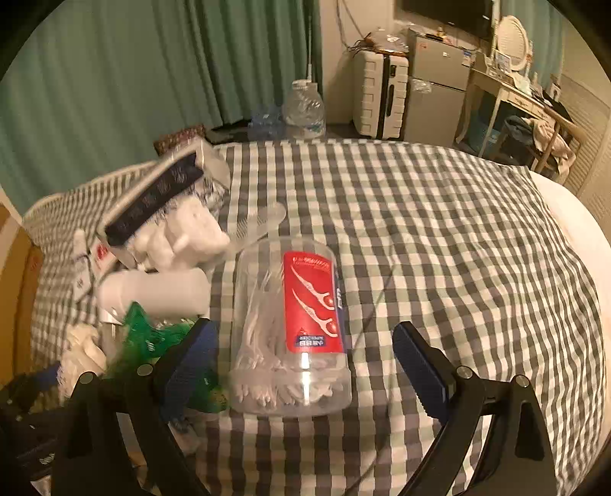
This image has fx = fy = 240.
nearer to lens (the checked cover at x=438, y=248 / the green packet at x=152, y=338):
the green packet
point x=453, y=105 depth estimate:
99.2 cm
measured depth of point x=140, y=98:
76.8 cm
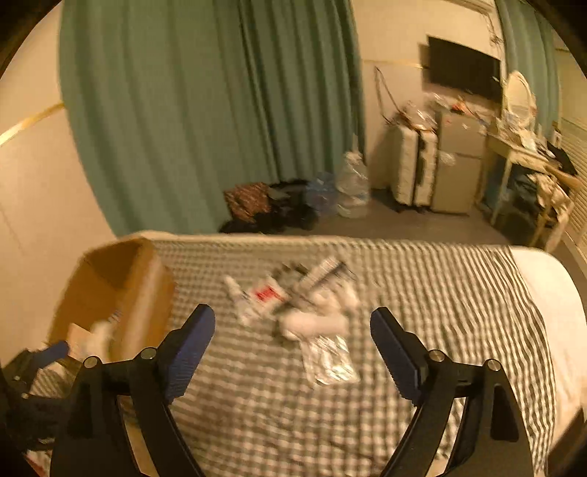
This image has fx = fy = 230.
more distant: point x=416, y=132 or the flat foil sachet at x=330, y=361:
point x=416, y=132
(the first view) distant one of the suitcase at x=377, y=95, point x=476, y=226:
the suitcase at x=377, y=95
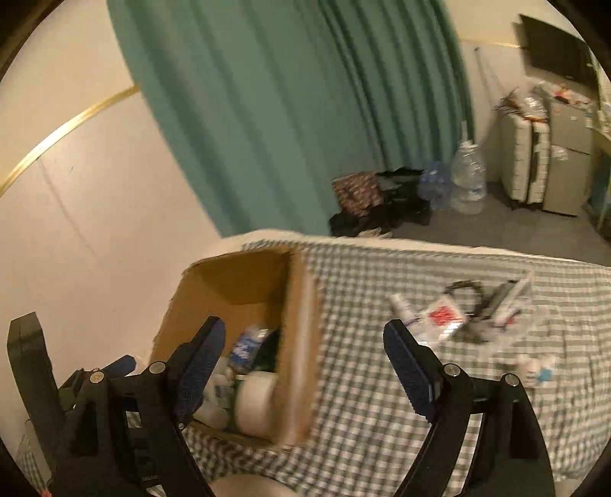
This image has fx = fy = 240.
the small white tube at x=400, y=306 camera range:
34.7 cm
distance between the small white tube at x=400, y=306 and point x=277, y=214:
70.2 cm
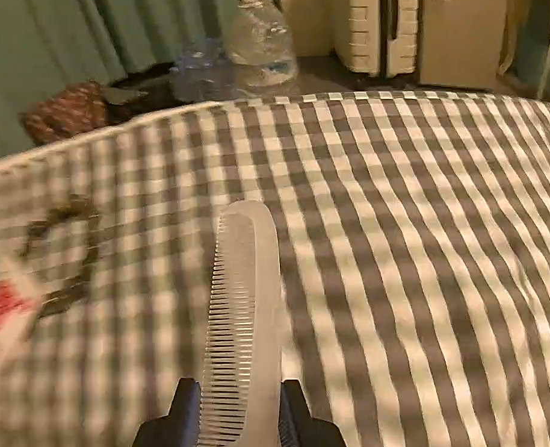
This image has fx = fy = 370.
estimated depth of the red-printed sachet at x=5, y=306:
17.2 cm
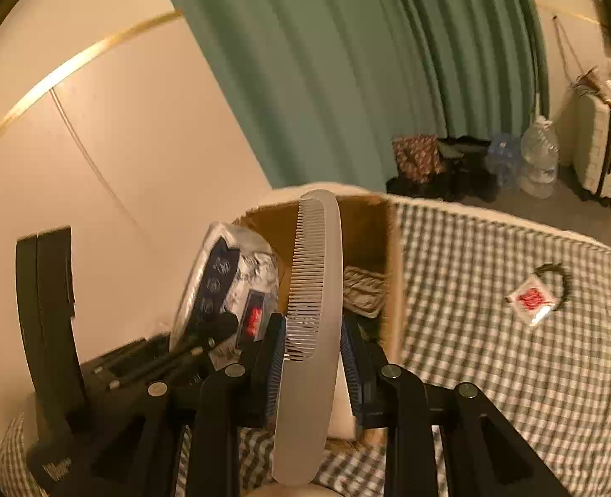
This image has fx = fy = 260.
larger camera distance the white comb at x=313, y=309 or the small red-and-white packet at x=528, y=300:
the small red-and-white packet
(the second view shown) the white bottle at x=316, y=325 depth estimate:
31.2 cm
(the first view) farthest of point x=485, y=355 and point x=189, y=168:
point x=189, y=168
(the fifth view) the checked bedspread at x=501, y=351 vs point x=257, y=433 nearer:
the checked bedspread at x=501, y=351
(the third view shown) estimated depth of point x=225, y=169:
71.5 cm
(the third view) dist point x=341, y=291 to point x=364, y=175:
133.0 cm
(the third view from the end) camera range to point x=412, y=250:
41.2 cm
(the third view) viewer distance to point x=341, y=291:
42.2 cm
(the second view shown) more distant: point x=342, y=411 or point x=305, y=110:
point x=305, y=110
